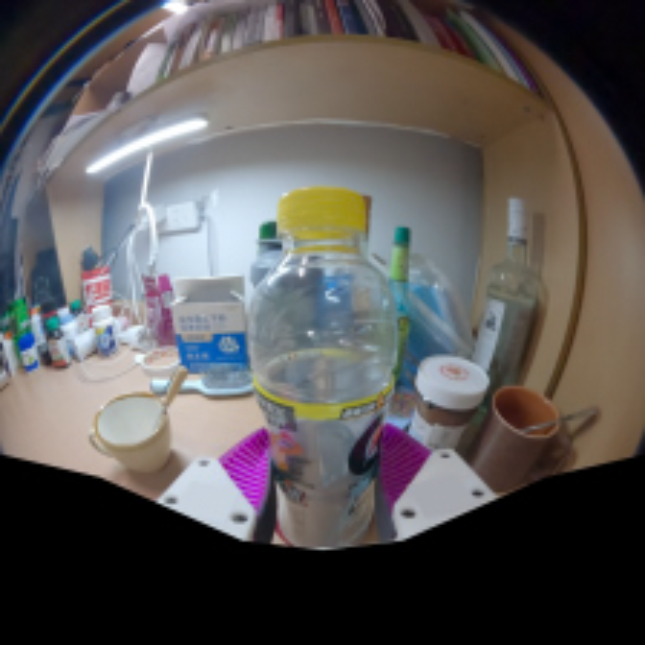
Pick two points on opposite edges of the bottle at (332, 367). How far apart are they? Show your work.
Actual size ≈ 5.1 cm
Edges: (251, 367), (393, 367)
Size in the image = 393 - 251 = 142 px
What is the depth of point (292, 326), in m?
0.078
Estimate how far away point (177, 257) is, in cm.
60.3
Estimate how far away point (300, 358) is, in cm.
7.8
